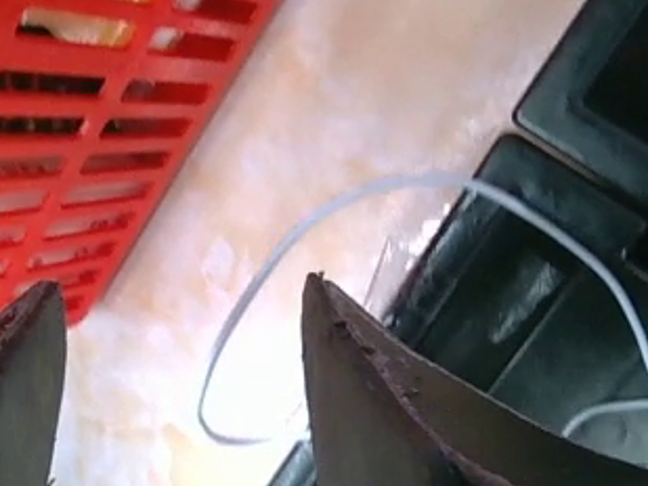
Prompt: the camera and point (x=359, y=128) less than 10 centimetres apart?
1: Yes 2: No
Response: 2

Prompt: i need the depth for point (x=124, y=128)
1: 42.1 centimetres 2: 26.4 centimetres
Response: 2

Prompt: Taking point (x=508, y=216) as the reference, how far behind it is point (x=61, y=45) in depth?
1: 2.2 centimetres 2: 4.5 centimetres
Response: 2

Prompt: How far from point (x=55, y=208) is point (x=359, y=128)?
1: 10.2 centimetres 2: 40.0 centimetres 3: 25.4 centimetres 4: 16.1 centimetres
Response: 1

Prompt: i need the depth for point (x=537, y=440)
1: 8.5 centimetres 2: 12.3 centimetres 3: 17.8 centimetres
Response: 1

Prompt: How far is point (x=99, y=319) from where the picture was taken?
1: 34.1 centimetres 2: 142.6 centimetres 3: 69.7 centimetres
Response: 1

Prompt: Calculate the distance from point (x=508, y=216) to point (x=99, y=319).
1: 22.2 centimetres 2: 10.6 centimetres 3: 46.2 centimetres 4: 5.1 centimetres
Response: 1

